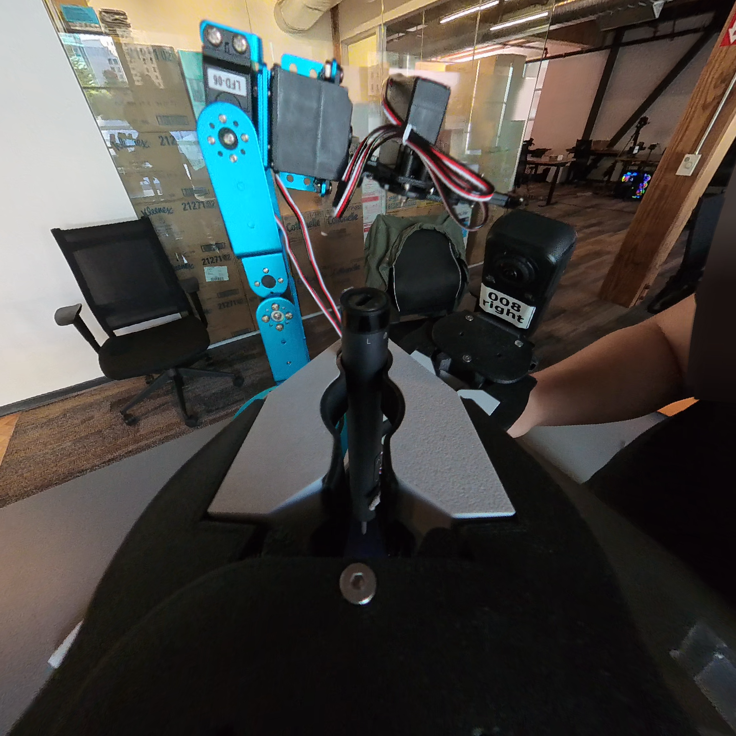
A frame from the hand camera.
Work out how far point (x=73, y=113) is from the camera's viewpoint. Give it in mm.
1472
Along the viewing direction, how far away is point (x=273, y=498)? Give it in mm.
67
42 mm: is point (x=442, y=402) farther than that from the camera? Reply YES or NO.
YES.
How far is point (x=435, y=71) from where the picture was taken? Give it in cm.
246.7
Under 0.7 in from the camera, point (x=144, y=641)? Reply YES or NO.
NO.
